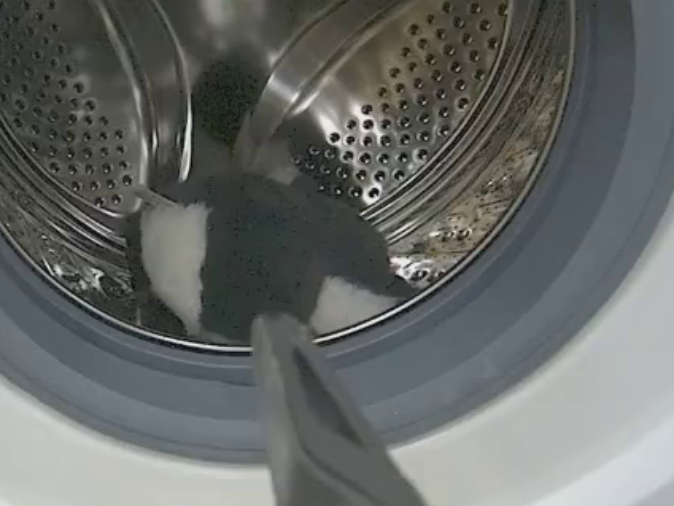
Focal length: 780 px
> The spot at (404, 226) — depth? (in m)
The spot at (404, 226) is at a depth of 0.441 m.
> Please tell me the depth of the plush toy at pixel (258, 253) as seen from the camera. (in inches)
The camera is separated from the plush toy at pixel (258, 253) by 17.5 in.
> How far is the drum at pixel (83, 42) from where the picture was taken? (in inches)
In camera coordinates, the drum at pixel (83, 42) has a depth of 14.7 in.
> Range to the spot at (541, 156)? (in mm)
Seen from the camera, the spot at (541, 156) lies at a depth of 399 mm.
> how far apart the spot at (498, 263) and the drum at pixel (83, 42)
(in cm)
In the real scene, the spot at (498, 263) and the drum at pixel (83, 42) are separated by 23.4 cm, point to point.
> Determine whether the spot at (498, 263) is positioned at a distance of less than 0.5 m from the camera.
Yep.
